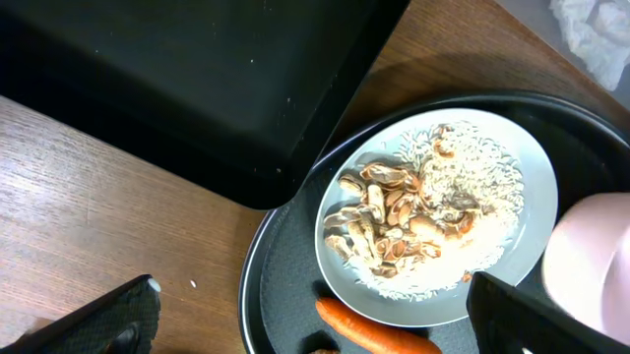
Query: Distance between the carrot @ (x=379, y=333) and the spot at (x=589, y=107) please
(in meters)
Result: 0.243 m
Query: Give the depth of the shallow black rectangular tray @ (x=197, y=80) relative to the camera. (in meters)
Result: 0.212 m
Query: Checking: how far is the carrot @ (x=379, y=333) from my camera right now in meters?
Result: 0.271 m
Query: Looking from the camera, how much further away is the spot at (x=142, y=261) than the spot at (x=151, y=304) in meters?
Result: 0.166 m
